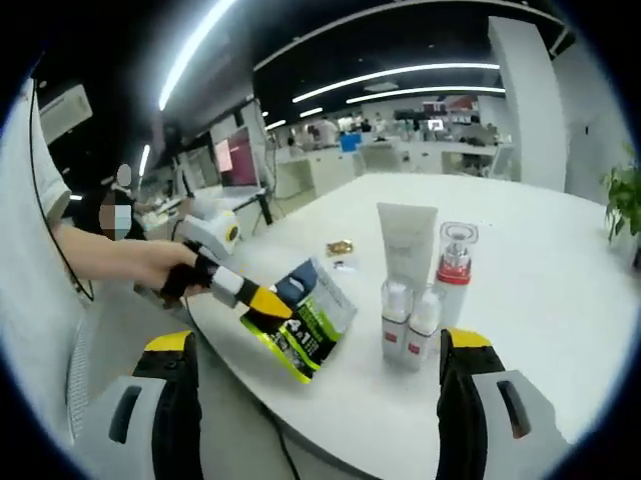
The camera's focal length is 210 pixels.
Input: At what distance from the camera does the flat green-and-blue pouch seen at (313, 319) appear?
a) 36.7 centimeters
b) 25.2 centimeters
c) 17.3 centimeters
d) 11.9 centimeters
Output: b
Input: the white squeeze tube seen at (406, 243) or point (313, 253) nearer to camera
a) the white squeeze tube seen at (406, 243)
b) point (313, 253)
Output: a
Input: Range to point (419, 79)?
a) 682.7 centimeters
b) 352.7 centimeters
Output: b
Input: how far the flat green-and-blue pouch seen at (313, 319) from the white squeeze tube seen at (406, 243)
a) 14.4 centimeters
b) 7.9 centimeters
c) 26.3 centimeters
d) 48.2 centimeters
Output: a
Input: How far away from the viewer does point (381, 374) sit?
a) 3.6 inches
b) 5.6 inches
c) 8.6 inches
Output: c
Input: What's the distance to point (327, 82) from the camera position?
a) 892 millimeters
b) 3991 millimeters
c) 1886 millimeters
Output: b
